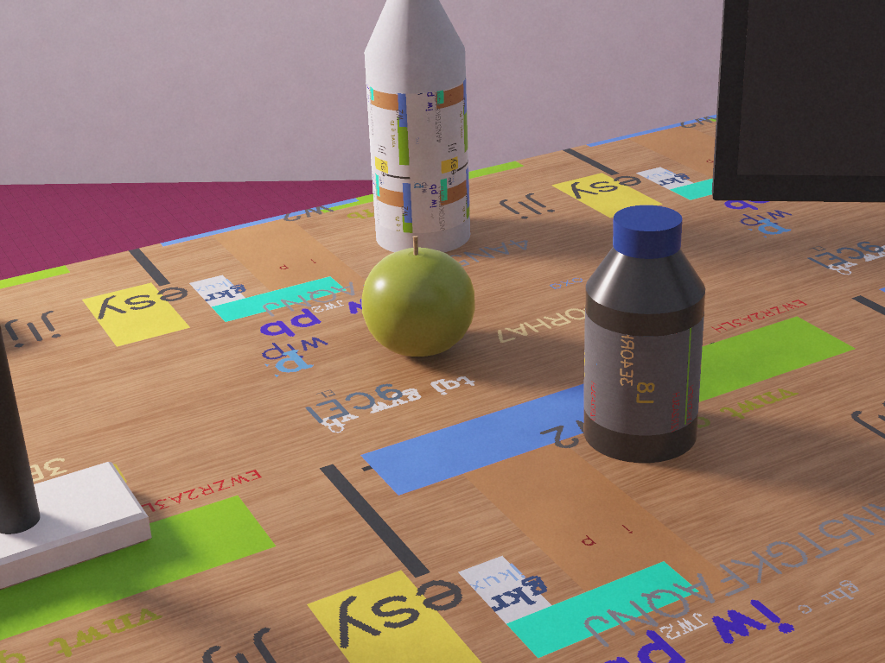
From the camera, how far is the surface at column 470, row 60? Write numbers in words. Two hundred ninety-eight centimetres
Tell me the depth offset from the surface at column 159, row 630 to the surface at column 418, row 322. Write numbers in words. Sixteen centimetres
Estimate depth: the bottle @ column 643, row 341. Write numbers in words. Fifty-nine centimetres
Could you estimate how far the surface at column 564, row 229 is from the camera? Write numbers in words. Eighty-seven centimetres
